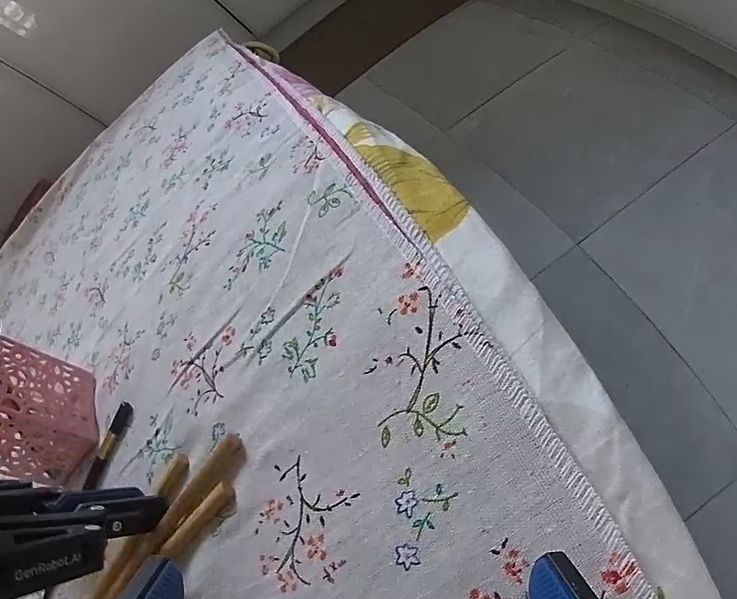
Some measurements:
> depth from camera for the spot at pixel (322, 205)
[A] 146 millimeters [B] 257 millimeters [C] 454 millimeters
B
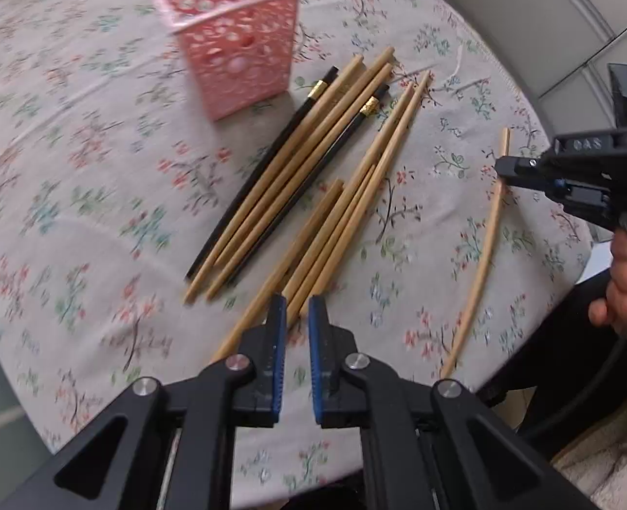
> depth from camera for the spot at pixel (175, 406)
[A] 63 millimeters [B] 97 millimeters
A
